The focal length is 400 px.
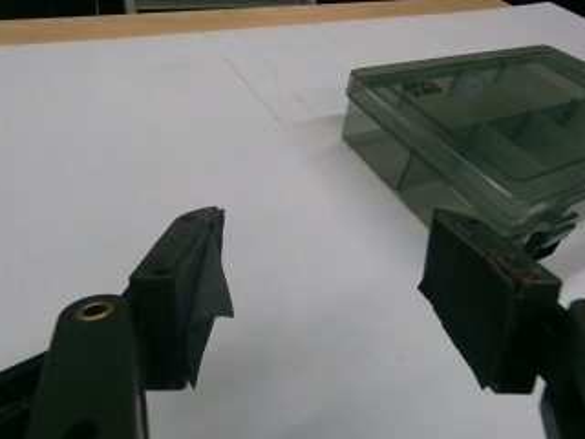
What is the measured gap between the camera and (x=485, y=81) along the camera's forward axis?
0.915 feet

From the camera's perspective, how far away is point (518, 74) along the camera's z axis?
302mm

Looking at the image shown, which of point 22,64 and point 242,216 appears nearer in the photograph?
point 242,216

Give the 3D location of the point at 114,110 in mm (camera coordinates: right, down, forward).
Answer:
(-120, -73, 263)

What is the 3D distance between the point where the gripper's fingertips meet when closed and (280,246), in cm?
8.9

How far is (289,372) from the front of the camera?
15.5 cm

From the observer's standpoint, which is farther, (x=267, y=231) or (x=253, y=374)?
(x=267, y=231)

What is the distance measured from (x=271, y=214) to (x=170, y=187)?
0.058 m

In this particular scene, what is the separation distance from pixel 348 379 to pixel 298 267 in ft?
0.186

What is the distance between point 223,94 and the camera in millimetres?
296

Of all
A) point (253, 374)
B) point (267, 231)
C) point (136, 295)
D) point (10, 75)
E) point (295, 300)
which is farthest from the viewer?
point (10, 75)

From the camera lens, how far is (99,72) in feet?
0.961

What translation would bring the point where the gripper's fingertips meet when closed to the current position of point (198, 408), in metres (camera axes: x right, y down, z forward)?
(-0.041, 0.060, 0.027)

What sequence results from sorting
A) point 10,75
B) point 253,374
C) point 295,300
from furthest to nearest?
1. point 10,75
2. point 295,300
3. point 253,374

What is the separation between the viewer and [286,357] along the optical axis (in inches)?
6.29

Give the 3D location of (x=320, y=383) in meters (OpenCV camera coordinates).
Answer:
(0.011, 0.064, 0.154)

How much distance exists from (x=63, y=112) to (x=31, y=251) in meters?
0.116

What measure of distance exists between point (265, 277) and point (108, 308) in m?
0.121

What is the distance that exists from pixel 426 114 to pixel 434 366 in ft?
0.429

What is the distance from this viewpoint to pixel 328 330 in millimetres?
171

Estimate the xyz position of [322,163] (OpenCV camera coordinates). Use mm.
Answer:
(19, -35, 253)

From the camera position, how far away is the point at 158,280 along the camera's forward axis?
6.9 centimetres

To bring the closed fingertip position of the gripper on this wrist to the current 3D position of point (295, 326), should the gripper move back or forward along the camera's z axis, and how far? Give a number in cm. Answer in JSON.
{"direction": "forward", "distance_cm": 5.6}

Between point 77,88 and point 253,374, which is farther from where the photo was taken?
point 77,88

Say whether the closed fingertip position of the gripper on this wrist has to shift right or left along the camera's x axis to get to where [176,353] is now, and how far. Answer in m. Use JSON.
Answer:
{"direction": "left", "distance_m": 0.029}

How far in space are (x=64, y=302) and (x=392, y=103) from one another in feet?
0.628

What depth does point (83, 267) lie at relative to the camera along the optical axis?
17.4 centimetres
